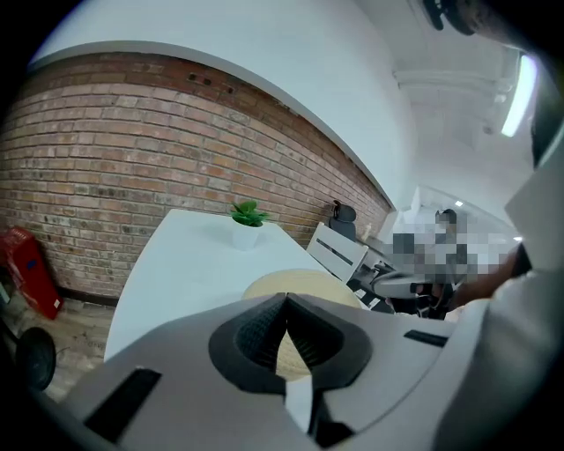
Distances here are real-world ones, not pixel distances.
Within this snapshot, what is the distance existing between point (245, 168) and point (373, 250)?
1400 mm

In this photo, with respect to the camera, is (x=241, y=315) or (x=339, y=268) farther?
(x=339, y=268)

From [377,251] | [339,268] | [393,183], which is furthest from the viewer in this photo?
[393,183]

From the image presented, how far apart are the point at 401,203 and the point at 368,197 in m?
1.088

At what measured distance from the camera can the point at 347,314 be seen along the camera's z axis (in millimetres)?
70

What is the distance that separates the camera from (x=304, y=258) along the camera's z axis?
21.74 inches

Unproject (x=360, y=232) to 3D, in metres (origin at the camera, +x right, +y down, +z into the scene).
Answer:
(1.140, 0.089, 1.801)

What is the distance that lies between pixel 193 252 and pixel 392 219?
2.888m

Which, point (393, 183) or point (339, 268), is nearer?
point (339, 268)

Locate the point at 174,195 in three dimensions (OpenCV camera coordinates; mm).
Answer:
(-522, -148, 521)

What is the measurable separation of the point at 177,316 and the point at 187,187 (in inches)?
22.75

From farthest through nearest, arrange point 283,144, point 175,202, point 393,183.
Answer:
point 393,183 > point 283,144 > point 175,202

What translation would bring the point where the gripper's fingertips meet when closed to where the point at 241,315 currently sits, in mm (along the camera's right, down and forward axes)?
(-34, 2, -38)

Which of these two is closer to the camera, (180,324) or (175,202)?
(180,324)

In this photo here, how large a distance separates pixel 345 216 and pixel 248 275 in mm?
945

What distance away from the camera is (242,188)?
0.698 m

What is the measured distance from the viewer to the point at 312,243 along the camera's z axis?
0.955 metres

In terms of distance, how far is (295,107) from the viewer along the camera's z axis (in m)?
0.563

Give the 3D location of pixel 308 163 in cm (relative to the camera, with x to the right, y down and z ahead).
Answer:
(17.3, -43.7, 85.1)

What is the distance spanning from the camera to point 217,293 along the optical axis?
25.9 centimetres

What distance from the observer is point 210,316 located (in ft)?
0.220

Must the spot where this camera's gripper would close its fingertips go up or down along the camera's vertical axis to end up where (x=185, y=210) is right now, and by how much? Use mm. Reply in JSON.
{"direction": "up", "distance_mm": 132}

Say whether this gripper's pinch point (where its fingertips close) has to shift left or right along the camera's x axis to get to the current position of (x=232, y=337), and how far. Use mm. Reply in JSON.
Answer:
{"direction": "left", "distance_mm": 33}

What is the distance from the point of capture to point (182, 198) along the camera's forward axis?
549 millimetres

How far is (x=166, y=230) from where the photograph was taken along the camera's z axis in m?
0.378

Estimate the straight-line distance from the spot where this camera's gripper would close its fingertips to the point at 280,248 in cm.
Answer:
45.5

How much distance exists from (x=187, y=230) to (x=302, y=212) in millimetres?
780
